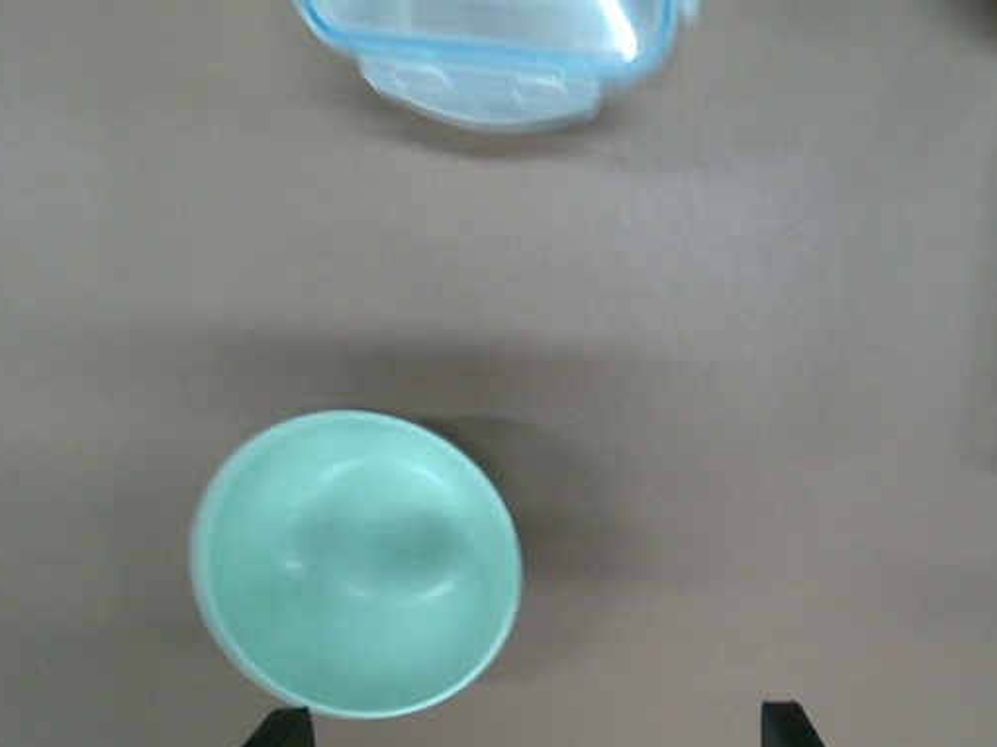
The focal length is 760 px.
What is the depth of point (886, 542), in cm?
36.7
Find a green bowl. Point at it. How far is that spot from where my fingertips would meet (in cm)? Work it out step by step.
Where the fingertips would meet: pixel (538, 718), depth ≈ 16.4 cm
Green bowl: pixel (359, 567), depth ≈ 36.4 cm
Forward = object depth − fingertip depth = 36.4 − 16.4 = 20.0 cm
Right of the fingertips ≈ -9.9 cm
Down from the fingertips ≈ 0.0 cm
Distance = √(forward² + right² + down²) = √(20.0² + (-9.9)² + 0.0²) = 22.3 cm
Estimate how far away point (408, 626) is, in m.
0.363
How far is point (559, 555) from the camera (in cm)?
37.2
